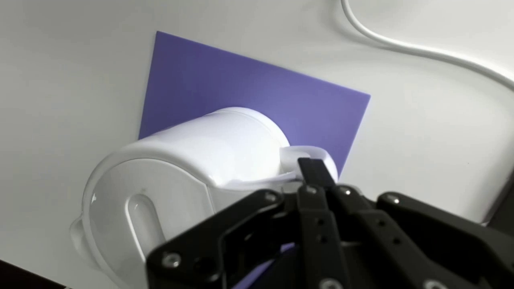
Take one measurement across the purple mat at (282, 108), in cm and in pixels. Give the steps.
Physical size ≈ 26.4 cm
Opposite edges: (147, 85), (360, 122)
Apparent size = √((360 − 147)² + (122 − 85)²) = 216 px
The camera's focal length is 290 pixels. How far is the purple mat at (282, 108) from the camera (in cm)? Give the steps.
Distance from the camera = focal length × physical size ÷ apparent size = 290 × 26.4 ÷ 216 = 35.4 cm
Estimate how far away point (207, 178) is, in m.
0.180
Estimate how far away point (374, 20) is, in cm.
29.6
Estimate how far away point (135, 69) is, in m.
0.377
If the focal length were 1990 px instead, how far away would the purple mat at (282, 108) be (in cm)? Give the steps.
Distance from the camera = focal length × physical size ÷ apparent size = 1990 × 26.4 ÷ 216 = 243.2 cm
